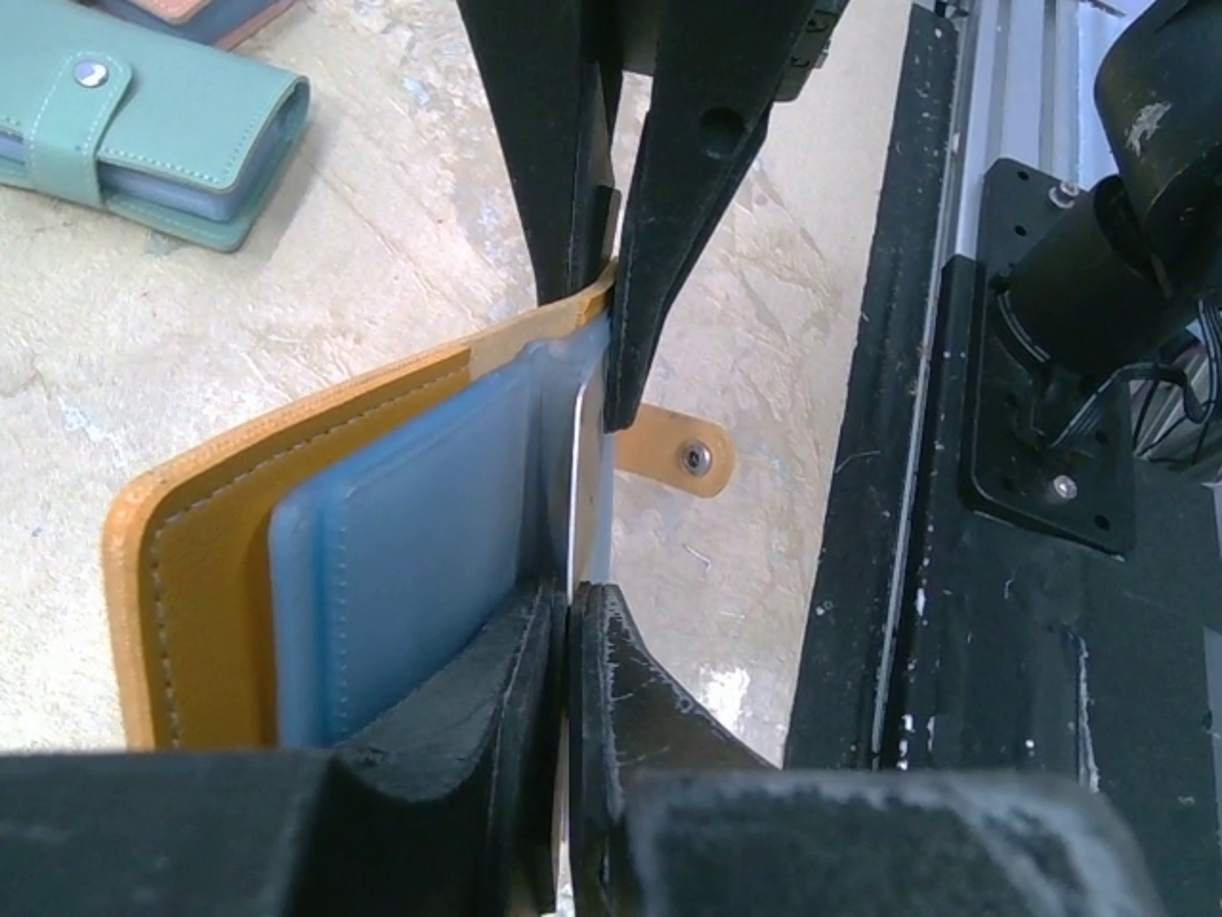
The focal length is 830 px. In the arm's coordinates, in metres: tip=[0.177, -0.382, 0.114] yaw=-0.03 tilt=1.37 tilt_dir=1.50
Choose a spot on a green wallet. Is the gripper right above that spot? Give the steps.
Green wallet: pixel (88, 109)
Where the gripper would land: (515, 723)
Gap right in the picture ≈ -0.151 m
Gap up in the picture ≈ 0.173 m
Picture right, in the arm's axes = (cos(yaw), sin(yaw)) = (cos(-0.03), sin(-0.03)) = (1.000, -0.030)
Picture up, in the arm's axes = (-sin(yaw), cos(yaw)) = (0.030, 1.000)
Move = gap right × picture right + gap up × picture up = -0.151 × (1.000, -0.030) + 0.173 × (0.030, 1.000) = (-0.146, 0.178) m
New position = tip + move = (0.177, -0.382) + (-0.146, 0.178) = (0.031, -0.204) m
Length of the move = √((-0.146)² + 0.178²) = 0.230 m
Lined up (within 0.02 m)? 0.230 ≥ 0.02, so no
